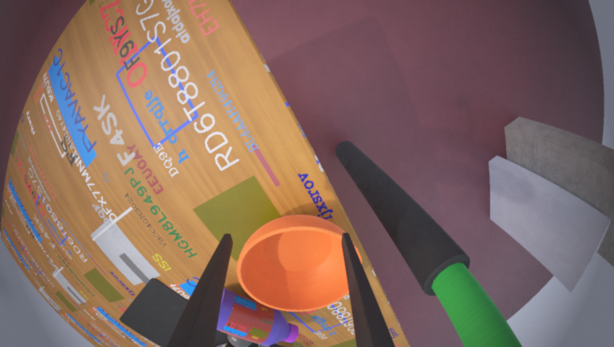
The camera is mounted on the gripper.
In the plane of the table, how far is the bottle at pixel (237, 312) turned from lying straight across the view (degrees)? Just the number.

36

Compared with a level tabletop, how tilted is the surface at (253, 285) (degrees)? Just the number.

82

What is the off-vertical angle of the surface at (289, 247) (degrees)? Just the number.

90

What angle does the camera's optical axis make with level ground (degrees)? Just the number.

69

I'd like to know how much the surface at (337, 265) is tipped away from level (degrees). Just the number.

56

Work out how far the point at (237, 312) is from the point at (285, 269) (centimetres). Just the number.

8.4

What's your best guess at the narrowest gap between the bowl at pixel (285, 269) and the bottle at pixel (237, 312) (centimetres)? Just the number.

4.5

